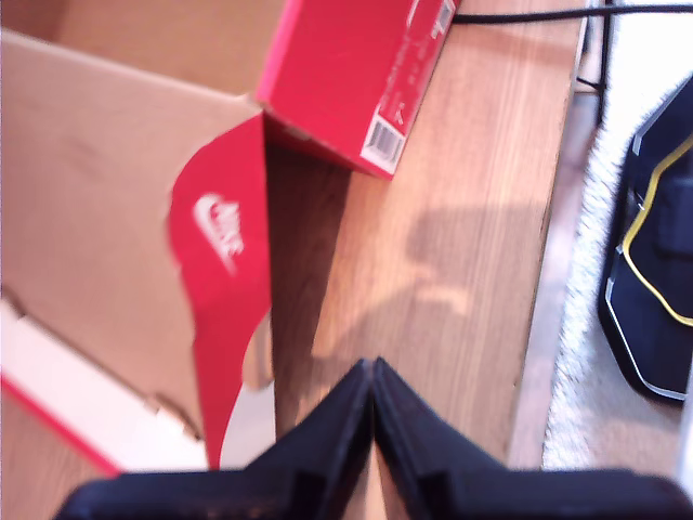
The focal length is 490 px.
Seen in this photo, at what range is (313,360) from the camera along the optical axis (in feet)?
0.892

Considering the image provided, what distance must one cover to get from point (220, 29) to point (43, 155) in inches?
5.57

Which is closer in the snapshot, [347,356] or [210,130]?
[210,130]

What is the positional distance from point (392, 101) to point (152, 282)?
145 mm

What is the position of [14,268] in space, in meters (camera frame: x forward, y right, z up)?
(0.335, -0.234, 0.002)

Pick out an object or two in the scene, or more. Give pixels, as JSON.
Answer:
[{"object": "red lid", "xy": [221, 250]}]

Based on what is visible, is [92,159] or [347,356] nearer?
[92,159]

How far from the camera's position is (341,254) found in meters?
0.271

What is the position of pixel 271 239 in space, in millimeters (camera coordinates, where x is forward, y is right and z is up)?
(292, -52, 18)

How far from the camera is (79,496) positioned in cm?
5.6

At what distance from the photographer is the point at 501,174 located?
23.8 centimetres

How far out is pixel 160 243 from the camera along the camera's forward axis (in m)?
0.220

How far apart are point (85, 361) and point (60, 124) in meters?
0.163

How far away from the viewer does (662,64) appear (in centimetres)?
86.1

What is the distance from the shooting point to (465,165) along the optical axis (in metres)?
0.246

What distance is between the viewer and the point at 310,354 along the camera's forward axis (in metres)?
0.273

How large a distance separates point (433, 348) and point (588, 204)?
2.451 ft
